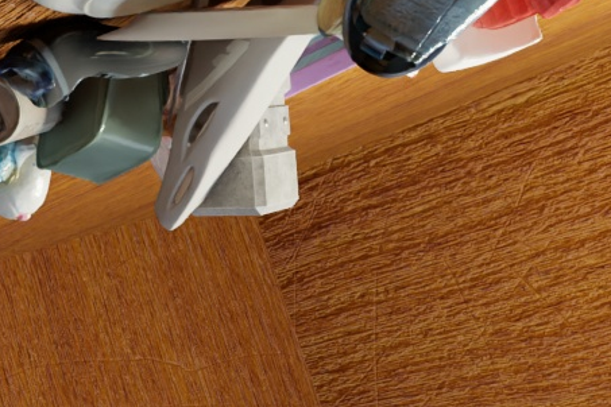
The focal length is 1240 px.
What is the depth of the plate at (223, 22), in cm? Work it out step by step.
Edges: (101, 38), (319, 26)
True size parallel to the image plane ≈ 15.2 cm
Size in the image = √((319 − 101)² + (38 − 26)²) = 218 px
Depth = focal length × true size / size in the image = 1240 × 15.2 / 218 = 86.5 cm
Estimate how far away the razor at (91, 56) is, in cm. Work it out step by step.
Edges: (19, 91), (186, 42)
True size parallel to the image plane ≈ 13.1 cm
Size in the image = √((186 − 19)² + (91 − 42)²) = 174 px
Depth = focal length × true size / size in the image = 1240 × 13.1 / 174 = 93.4 cm
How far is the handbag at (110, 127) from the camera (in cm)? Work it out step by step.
Edges: (38, 138), (161, 138)
True size parallel to the image plane ≈ 10.6 cm
Size in the image = 161 − 38 = 123 px
Depth = focal length × true size / size in the image = 1240 × 10.6 / 123 = 106.9 cm
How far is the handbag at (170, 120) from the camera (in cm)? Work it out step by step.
Edges: (182, 64), (159, 175)
True size parallel to the image plane ≈ 12.2 cm
Size in the image = √((182 − 159)² + (175 − 64)²) = 113 px
Depth = focal length × true size / size in the image = 1240 × 12.2 / 113 = 133.9 cm
